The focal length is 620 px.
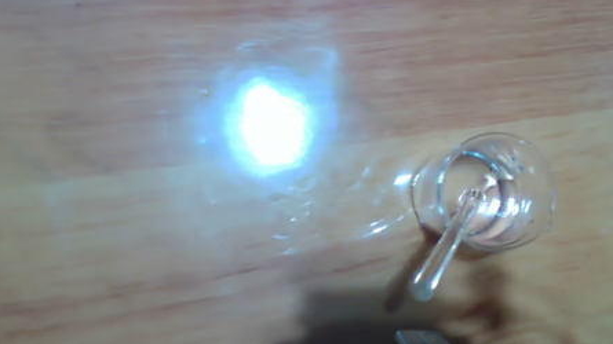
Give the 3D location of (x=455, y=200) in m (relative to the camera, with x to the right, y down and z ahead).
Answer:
(0.108, 0.021, 0.452)

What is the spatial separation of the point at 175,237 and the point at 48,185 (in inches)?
3.83

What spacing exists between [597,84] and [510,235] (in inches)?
5.11

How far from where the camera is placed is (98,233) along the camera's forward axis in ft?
1.478

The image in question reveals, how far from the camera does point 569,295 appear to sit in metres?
0.462

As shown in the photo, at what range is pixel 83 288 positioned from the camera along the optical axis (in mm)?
449

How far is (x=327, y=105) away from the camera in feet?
1.505

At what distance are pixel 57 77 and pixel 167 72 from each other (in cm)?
7.8

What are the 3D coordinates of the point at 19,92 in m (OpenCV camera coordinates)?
(-0.204, -0.056, 0.451)

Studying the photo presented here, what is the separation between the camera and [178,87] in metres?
0.455

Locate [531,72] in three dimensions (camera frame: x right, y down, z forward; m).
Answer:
(0.166, -0.074, 0.465)

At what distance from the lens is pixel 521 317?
460 mm

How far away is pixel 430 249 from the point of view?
0.459 meters

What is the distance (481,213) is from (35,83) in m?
0.334

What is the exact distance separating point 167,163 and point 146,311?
10.9 cm

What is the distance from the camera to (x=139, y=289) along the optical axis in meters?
0.450

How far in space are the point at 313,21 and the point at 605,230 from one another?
26.7cm

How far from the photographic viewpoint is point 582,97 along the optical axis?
46.5 cm
